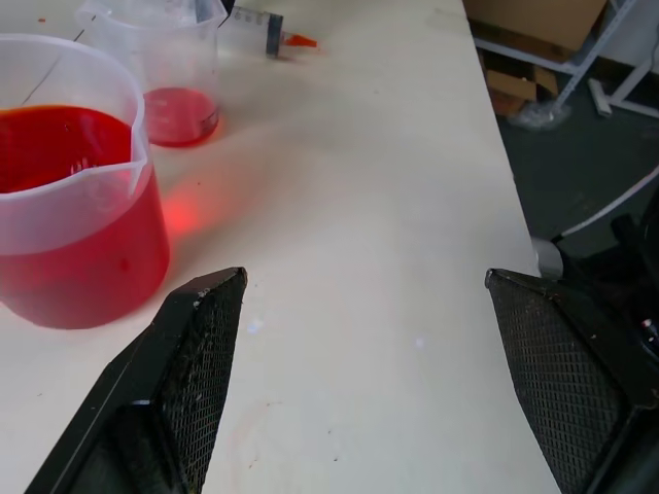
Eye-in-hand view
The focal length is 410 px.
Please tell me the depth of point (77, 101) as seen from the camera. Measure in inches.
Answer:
7.6
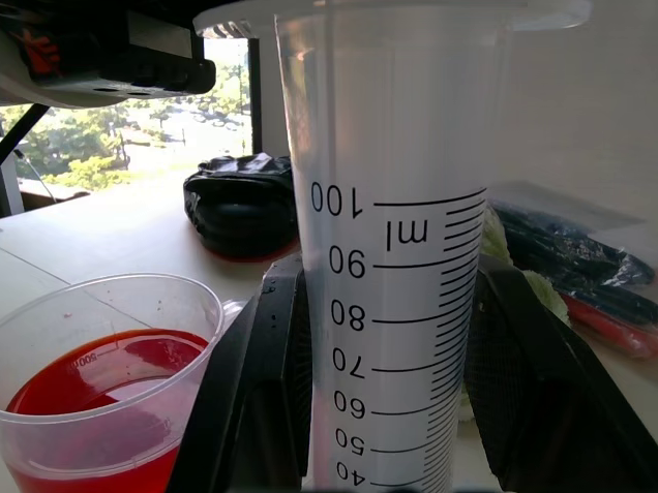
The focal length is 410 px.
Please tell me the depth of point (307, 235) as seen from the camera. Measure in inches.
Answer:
2.8
